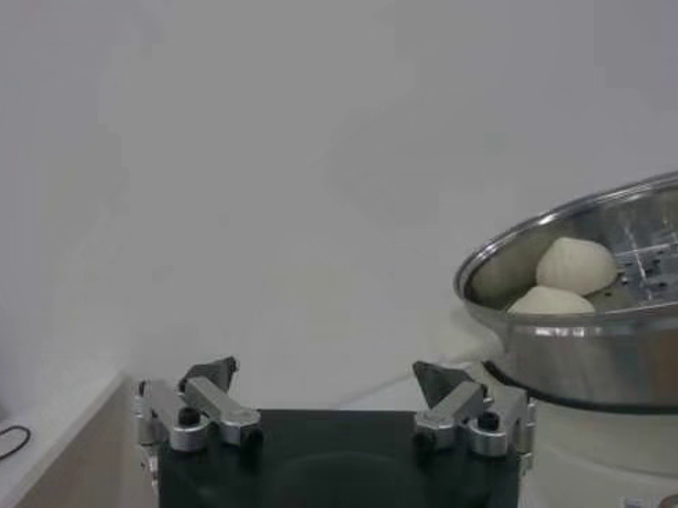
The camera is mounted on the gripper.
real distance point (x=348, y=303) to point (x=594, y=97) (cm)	48.1
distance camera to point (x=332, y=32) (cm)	66.3
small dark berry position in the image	not found
